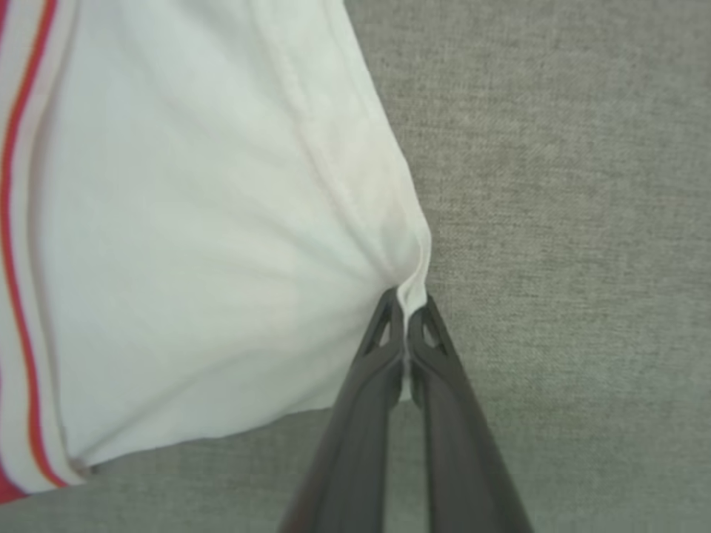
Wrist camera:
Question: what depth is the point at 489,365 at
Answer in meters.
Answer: ~0.099 m.

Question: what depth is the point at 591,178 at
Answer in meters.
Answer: ~0.090 m.

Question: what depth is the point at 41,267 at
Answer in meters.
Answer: ~0.099 m.

